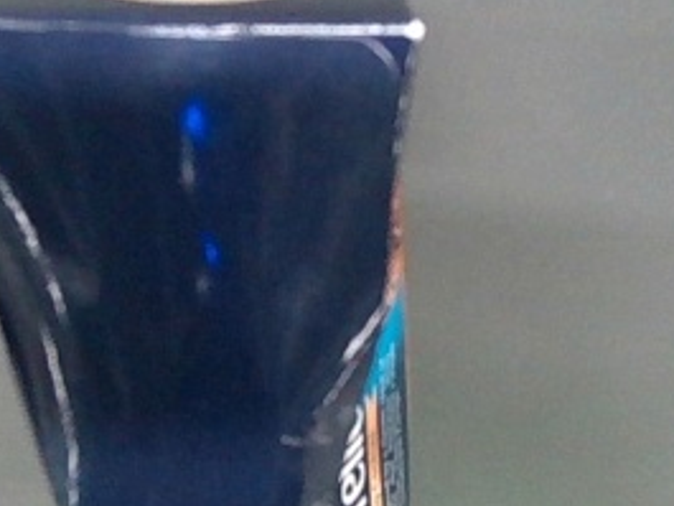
[INFO] point (461, 171)/the box at (202, 311) farther from lens: Point (461, 171)
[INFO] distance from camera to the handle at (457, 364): Not in frame
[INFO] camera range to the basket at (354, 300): Not found
